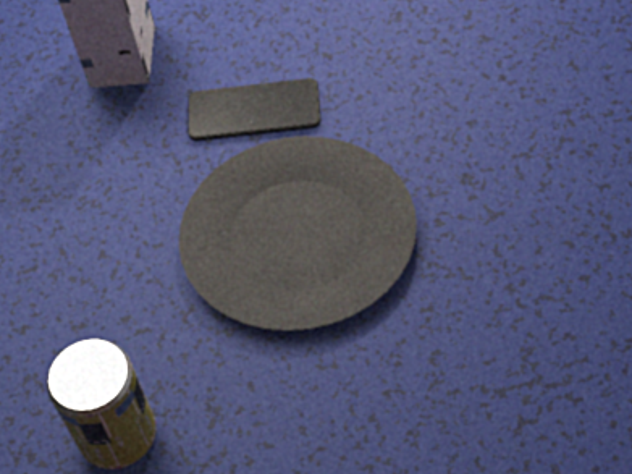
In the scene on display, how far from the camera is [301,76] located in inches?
53.88

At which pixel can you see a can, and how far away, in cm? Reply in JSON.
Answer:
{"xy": [102, 403], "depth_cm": 102.4}

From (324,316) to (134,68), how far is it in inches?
15.29

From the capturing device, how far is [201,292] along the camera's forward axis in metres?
1.195

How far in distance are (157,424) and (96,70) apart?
17.25 inches

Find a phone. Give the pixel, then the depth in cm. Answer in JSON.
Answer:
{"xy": [254, 109], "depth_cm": 133.7}

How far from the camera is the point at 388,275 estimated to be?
118.6 cm

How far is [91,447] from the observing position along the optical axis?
107.4cm

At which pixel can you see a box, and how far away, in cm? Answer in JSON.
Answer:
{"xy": [105, 4], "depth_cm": 128.9}

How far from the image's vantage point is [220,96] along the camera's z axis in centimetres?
135.3

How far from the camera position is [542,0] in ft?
4.588

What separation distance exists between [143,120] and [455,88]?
339 millimetres

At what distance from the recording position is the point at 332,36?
1.400 m

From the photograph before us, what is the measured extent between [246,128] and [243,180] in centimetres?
7.2

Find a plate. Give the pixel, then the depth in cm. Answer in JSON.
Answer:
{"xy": [298, 233], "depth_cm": 123.9}

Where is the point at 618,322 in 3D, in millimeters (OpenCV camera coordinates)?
(275, 78, 1148)

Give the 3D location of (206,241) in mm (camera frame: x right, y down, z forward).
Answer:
(-109, 5, 1235)

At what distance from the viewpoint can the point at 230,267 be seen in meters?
1.219
